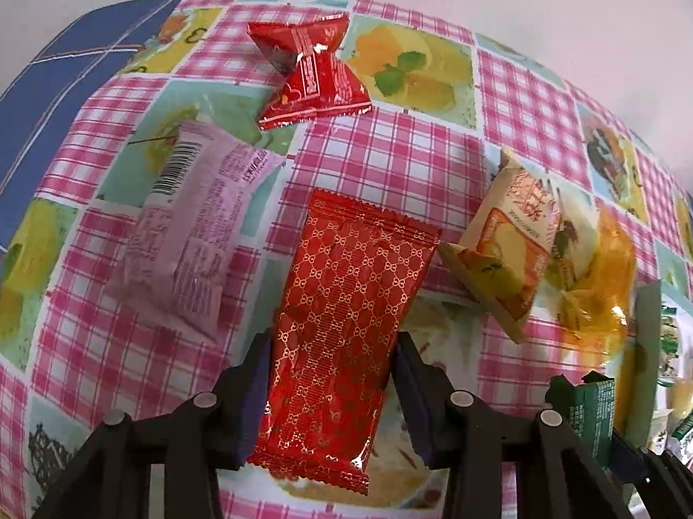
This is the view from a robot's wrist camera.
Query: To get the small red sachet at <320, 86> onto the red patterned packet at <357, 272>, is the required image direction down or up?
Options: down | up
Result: down
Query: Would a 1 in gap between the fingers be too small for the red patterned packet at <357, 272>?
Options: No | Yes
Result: Yes
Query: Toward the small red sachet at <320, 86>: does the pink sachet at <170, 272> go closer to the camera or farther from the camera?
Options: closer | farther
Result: farther
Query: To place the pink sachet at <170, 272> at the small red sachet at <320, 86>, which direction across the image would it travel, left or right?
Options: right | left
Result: right
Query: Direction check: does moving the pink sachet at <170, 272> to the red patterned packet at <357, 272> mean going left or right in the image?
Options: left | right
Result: right
